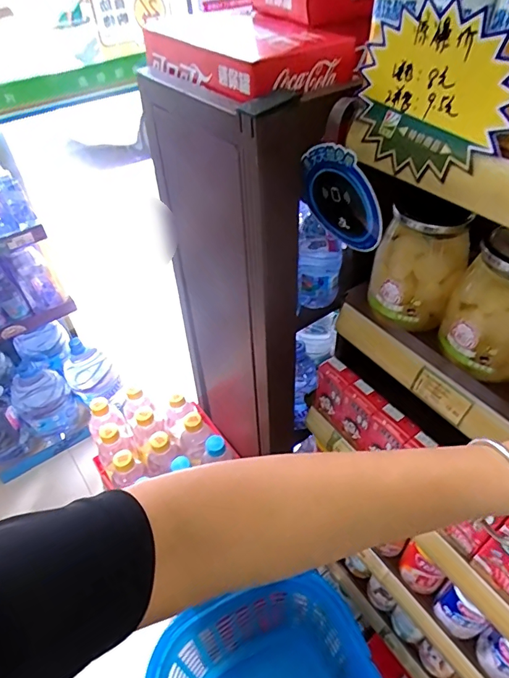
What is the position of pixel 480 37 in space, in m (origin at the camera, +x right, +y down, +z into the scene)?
(0.152, -0.202, 0.300)

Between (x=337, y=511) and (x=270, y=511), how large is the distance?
43 mm

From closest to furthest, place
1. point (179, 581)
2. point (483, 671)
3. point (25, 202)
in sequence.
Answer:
point (179, 581) < point (483, 671) < point (25, 202)

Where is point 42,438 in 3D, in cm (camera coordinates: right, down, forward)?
(-76.3, 35.8, 161.8)

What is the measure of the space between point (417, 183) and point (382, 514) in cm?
26.0

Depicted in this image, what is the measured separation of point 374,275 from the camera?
52.2 cm

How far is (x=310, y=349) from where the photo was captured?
31.34 inches

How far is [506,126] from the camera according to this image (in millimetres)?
310

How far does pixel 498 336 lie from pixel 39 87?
127.8 centimetres

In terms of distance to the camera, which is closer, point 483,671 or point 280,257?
point 280,257

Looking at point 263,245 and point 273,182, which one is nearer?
point 273,182

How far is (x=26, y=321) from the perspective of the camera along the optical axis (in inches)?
58.60

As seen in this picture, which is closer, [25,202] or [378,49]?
[378,49]

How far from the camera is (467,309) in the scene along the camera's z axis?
1.452 ft

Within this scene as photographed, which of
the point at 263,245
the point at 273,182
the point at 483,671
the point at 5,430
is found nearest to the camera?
the point at 273,182

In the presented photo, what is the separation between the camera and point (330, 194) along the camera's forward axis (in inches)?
16.62

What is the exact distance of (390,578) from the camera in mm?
689

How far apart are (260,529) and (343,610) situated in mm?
540

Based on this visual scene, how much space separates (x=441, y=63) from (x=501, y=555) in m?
0.456

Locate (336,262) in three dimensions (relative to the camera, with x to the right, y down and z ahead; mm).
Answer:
(112, -104, 608)

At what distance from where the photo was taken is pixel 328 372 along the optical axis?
59.6 cm

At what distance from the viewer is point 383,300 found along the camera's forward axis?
505 millimetres

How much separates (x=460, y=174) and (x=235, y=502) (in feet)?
0.952
